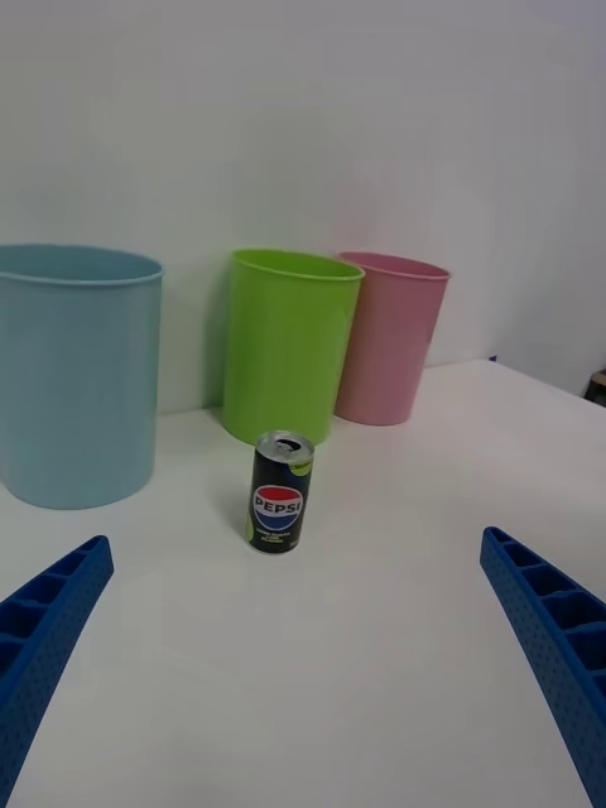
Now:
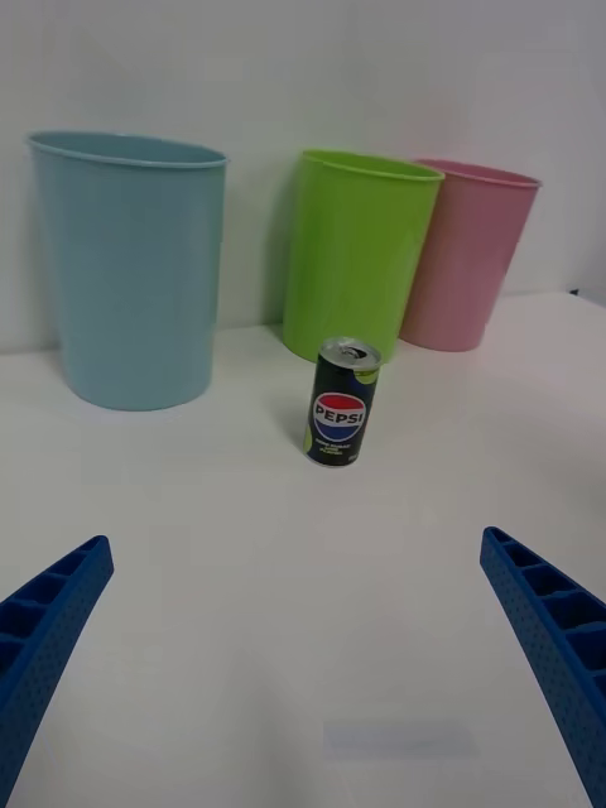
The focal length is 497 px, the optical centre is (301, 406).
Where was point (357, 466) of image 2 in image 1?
[297, 552]
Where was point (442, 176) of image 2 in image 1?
[362, 273]
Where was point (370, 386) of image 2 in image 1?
[305, 477]
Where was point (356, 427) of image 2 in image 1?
[295, 515]
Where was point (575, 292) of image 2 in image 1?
[493, 358]
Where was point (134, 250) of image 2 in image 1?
[74, 359]
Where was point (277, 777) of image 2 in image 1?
out of view
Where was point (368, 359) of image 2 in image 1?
[302, 451]
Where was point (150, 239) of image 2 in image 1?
[90, 348]
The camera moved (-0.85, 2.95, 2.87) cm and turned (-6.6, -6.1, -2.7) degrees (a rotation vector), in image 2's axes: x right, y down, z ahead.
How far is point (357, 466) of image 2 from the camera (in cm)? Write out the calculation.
Match in image 1: (297, 552)
Lens distortion: small
Corrected for the turn = (297, 552) rotated by (6.6, 6.1, 2.7) degrees = (344, 493)
Shift in y = 493 - 466 = 27 px
Pixels from centre = 493 - 406 = 87 px
Depth = (focal length * move down - pixels from centre * move ahead) / shift = (497 * 2.95 - 87 * 2.87) / 27 = (1466.15 - 249.69) / 27 = 1216.46 / 27 = 45.1 cm
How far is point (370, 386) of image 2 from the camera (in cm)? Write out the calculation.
Match in image 1: (305, 477)
Lens distortion: small
Corrected for the turn = (305, 477) rotated by (6.6, 6.1, 2.7) degrees = (356, 421)
Shift in y = 421 - 386 = 35 px
Pixels from centre = 421 - 406 = 15 px
Depth = (focal length * move down - pixels from centre * move ahead) / shift = (497 * 2.95 - 15 * 2.87) / 35 = (1466.15 - 43.05) / 35 = 1423.1 / 35 = 40.7 cm
